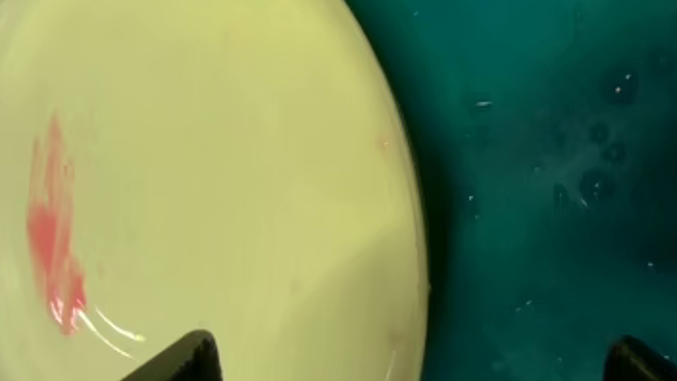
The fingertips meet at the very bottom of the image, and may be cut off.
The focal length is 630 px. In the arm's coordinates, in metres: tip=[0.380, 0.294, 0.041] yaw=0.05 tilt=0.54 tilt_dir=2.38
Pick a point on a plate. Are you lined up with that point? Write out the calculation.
Plate: pixel (147, 183)
Going straight down, the gripper lands at: (486, 292)
Error right in the image ≈ -0.095 m
Error up in the image ≈ 0.019 m
Image right, in the arm's axes = (cos(yaw), sin(yaw)) = (cos(0.05), sin(0.05)) = (0.999, 0.050)
Image up, in the arm's axes = (-sin(yaw), cos(yaw)) = (-0.050, 0.999)
Move = error right × image right + error up × image up = -0.095 × (0.999, 0.050) + 0.019 × (-0.050, 0.999) = (-0.096, 0.014) m
Goal = tip + move = (0.380, 0.294) + (-0.096, 0.014) = (0.284, 0.308) m
Length of the move = √((-0.096)² + 0.014²) = 0.097 m
Lined up (within 0.02 m)? 0.097 ≥ 0.02, so no
